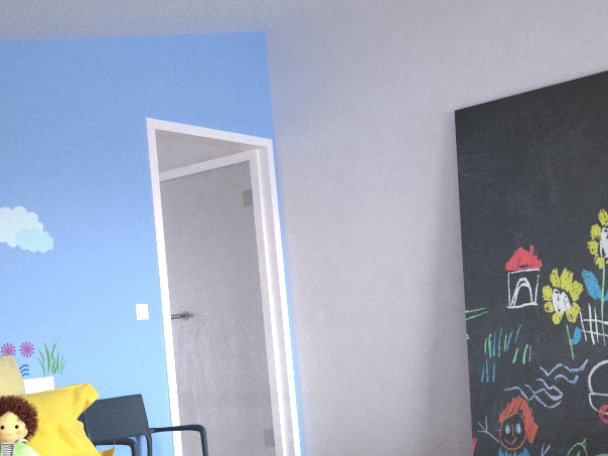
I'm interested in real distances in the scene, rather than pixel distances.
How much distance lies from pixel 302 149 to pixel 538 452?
2.31 m

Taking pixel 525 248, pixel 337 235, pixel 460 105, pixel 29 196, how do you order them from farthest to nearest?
pixel 337 235
pixel 460 105
pixel 525 248
pixel 29 196

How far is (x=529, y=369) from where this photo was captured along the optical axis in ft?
14.3

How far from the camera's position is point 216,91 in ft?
17.4

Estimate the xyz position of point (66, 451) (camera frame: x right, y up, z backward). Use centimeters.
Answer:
(-88, -82, -324)

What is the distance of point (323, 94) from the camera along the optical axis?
214 inches

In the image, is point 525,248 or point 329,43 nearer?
point 525,248

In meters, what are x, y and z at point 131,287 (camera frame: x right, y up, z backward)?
(-0.89, -0.31, -4.56)

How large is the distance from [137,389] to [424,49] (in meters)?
2.41

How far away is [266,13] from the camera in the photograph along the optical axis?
16.9 feet

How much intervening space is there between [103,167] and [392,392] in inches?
79.7

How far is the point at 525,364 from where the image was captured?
14.3ft

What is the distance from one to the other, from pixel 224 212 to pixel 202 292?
0.55 metres

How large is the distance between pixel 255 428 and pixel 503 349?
71.0 inches

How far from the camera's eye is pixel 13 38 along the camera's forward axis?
13.8 feet

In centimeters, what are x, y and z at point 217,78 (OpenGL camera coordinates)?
(-51, 88, -533)

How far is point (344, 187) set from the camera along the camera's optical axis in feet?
17.4

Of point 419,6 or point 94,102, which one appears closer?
point 94,102

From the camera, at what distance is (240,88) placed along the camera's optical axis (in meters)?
5.47

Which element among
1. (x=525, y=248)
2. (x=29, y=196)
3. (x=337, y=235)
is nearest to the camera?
(x=29, y=196)

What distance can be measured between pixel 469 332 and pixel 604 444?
0.87m

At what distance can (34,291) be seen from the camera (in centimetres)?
411
